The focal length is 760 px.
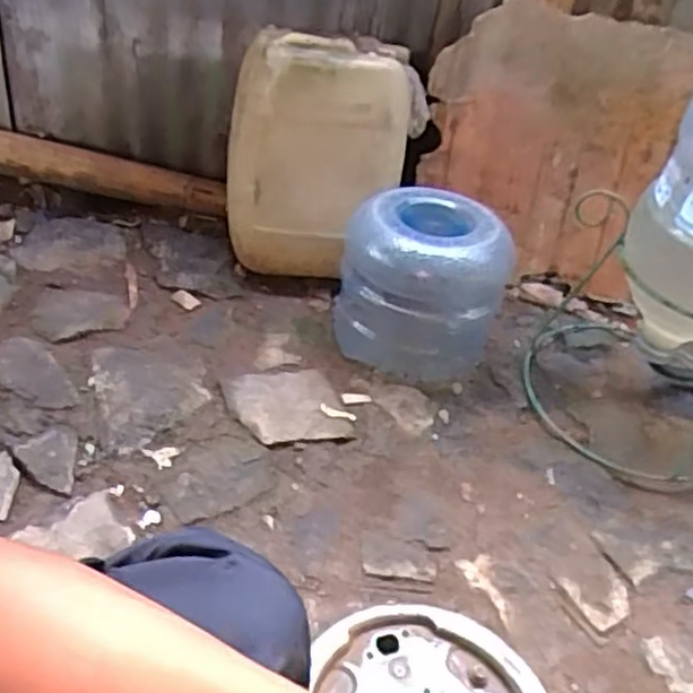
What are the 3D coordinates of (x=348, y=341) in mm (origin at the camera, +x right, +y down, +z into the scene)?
(2, -8, 1240)

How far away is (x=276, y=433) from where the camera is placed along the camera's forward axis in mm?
1104

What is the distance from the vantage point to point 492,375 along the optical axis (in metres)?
1.274

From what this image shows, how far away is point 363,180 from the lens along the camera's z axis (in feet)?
4.078

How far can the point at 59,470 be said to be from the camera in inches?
38.91

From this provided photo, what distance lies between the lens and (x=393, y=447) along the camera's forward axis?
1144mm

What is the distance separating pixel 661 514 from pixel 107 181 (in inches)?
41.51

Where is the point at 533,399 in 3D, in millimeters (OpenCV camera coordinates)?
(296, 85, 1251)

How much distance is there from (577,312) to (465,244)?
0.413m

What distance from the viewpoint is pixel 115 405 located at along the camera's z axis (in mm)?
1069

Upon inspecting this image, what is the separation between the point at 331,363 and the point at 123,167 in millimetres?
530

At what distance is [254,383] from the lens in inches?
45.80

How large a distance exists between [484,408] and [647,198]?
0.388m

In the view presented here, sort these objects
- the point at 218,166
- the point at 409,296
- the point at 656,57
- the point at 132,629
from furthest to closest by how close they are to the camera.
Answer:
1. the point at 218,166
2. the point at 656,57
3. the point at 409,296
4. the point at 132,629

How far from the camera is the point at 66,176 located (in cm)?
129.9

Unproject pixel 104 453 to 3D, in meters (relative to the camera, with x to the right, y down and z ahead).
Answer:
(-0.336, 0.149, 1.031)

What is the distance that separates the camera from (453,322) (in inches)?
45.67

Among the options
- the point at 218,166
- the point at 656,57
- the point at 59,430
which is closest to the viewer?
the point at 59,430

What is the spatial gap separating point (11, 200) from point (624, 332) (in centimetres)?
114.5

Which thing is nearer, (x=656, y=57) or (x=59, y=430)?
(x=59, y=430)

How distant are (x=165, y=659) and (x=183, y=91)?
3.881 feet

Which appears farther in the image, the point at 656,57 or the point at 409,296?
the point at 656,57

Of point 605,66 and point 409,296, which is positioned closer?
point 409,296
